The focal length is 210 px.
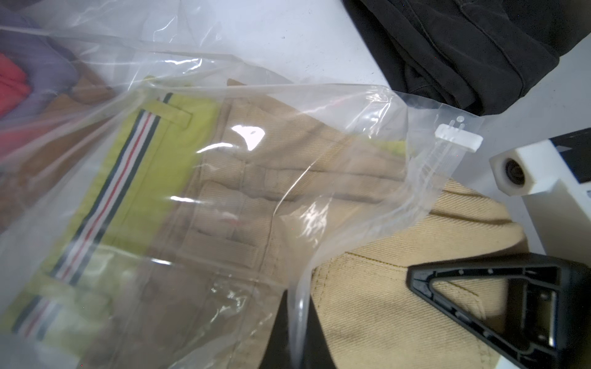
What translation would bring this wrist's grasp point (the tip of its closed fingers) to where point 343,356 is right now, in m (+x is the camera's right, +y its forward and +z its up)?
(0.033, 0.041, -0.059)

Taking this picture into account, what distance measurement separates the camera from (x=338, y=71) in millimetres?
264

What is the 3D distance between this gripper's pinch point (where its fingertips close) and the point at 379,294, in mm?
81

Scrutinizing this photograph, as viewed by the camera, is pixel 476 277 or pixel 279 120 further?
pixel 279 120

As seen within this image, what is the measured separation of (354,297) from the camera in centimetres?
14.5

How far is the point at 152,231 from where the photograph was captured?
0.162 m

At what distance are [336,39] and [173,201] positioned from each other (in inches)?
10.55

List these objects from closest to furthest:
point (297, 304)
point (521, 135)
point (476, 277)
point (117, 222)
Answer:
point (297, 304) < point (476, 277) < point (117, 222) < point (521, 135)

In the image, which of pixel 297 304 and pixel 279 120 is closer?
pixel 297 304

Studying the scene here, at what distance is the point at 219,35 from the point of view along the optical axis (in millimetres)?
275

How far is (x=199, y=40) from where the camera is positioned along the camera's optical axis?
0.272 meters

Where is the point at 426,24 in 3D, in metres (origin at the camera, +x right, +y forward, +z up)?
(0.145, 0.228, 0.160)

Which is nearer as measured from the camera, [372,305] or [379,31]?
[372,305]

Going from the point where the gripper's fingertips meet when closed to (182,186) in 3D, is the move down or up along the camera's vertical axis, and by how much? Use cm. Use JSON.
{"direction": "up", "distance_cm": 4.6}

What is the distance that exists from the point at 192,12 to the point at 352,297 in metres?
0.371

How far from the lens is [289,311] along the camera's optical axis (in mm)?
78

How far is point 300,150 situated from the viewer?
0.587ft

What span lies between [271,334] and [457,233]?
0.476ft

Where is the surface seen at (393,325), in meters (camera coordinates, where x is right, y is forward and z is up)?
(0.067, 0.140, -0.092)

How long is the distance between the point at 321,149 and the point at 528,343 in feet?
0.559

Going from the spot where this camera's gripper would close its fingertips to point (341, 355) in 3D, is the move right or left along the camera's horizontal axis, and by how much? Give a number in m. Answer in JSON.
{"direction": "right", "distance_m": 0.031}

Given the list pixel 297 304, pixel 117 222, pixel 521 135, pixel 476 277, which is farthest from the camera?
pixel 521 135

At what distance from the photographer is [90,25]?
0.271 metres

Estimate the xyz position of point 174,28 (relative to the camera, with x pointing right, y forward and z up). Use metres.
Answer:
(-0.160, 0.276, 0.190)

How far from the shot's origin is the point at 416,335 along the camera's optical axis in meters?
0.139

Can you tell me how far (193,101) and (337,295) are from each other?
0.191 metres

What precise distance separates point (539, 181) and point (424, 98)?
0.465 feet
